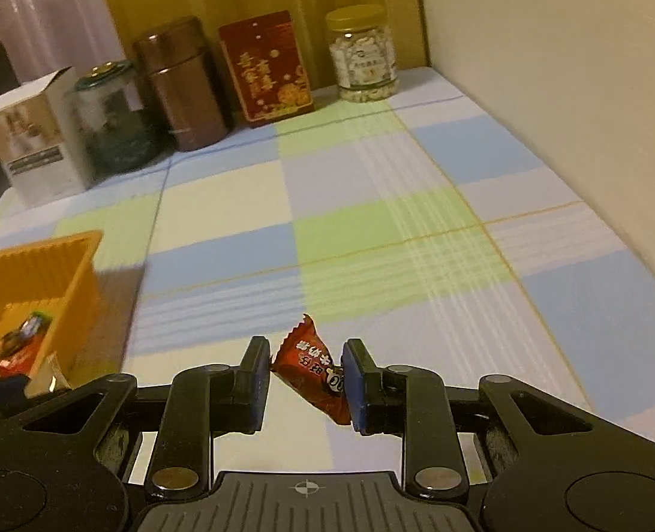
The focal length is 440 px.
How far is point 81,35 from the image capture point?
1.259 metres

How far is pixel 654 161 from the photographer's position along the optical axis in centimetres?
28.1

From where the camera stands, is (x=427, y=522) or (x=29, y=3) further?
(x=29, y=3)

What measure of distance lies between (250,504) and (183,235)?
0.462 m

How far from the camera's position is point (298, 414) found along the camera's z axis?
0.298m

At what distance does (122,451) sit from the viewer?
0.239 ft

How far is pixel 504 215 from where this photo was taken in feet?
1.339

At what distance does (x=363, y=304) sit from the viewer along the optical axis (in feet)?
1.191

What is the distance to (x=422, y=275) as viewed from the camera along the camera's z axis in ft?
1.226

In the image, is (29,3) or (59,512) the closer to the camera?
(59,512)

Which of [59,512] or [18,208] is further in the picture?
[18,208]

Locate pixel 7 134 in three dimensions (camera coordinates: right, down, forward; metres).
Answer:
(-0.488, -0.196, 0.538)

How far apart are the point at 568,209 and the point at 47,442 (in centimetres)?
44.4

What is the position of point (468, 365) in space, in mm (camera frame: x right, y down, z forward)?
(99, 70, 300)

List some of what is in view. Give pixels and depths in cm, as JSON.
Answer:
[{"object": "red-wrapped candy", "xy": [311, 364], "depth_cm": 13.2}]

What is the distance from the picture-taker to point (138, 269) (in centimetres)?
45.8

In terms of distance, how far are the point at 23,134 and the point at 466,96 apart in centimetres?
67.1

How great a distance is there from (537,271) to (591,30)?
0.218m
